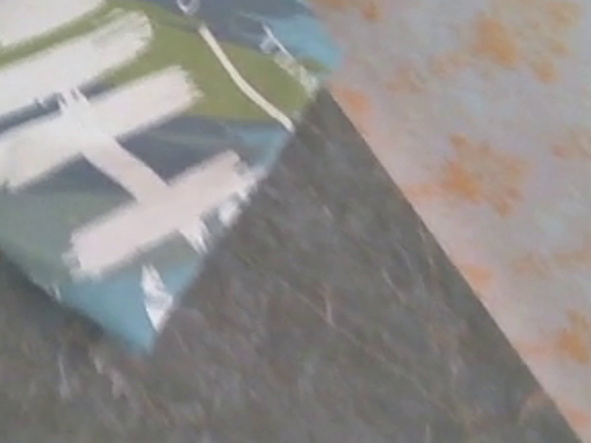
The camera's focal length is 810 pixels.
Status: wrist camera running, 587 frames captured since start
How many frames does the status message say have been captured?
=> 587 frames
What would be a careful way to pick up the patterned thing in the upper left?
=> Gently pinch a corner and lift
Is the separation between the point at (x=5, y=52) and the camera under 20 cm? (yes/no)
=> No.
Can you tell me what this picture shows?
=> A blurry close-up of a flat item patterned in blue, green and white, lying on a dark grey streaked surface with a pale, orange-blotched area beyond its edge.
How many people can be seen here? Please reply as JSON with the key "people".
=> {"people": 0}
